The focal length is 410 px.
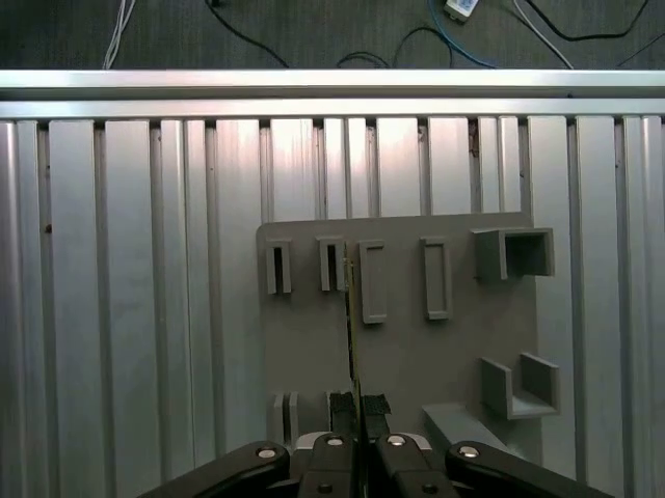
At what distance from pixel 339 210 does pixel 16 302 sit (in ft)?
0.795

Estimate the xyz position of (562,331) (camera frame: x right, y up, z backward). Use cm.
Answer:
(18.0, -6.0, -31.8)

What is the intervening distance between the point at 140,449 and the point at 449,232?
10.88 inches

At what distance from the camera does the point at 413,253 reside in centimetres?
30.3

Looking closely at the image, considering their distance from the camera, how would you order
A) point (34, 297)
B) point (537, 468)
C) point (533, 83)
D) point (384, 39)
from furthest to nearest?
point (384, 39) > point (533, 83) > point (34, 297) > point (537, 468)

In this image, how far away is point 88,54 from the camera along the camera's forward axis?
1.106 m

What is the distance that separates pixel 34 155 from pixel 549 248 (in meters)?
0.366

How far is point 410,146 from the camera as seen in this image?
312 millimetres

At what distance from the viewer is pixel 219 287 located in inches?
11.97

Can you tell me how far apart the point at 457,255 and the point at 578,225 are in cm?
10.5

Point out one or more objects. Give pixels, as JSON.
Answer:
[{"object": "ram stick", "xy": [351, 332]}]

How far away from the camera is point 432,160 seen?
313 millimetres

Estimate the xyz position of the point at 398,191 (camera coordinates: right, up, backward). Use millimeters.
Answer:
(51, 48, -310)

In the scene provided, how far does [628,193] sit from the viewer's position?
12.71 inches

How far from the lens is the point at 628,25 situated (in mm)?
1219

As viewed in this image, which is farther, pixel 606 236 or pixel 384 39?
pixel 384 39

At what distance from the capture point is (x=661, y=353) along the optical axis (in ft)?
1.063

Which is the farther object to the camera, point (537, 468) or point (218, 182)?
point (218, 182)
